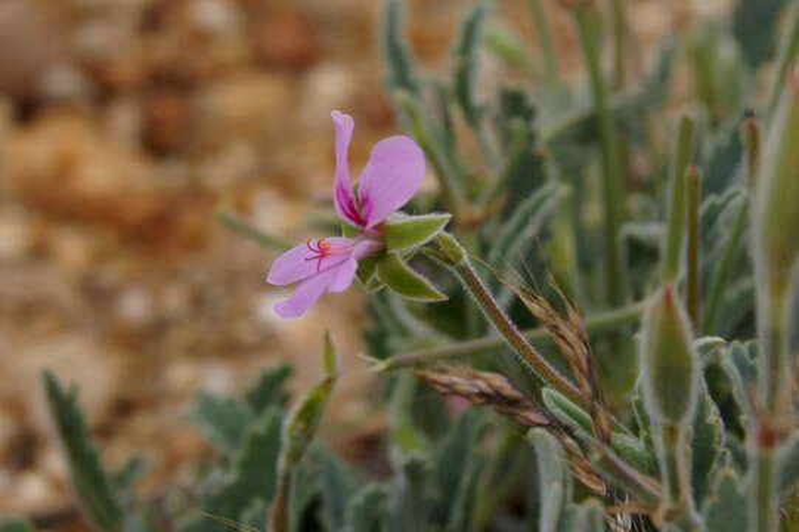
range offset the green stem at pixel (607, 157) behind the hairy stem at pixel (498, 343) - 5cm
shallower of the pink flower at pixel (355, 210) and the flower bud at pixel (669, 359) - the flower bud
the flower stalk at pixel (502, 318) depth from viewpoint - 19cm
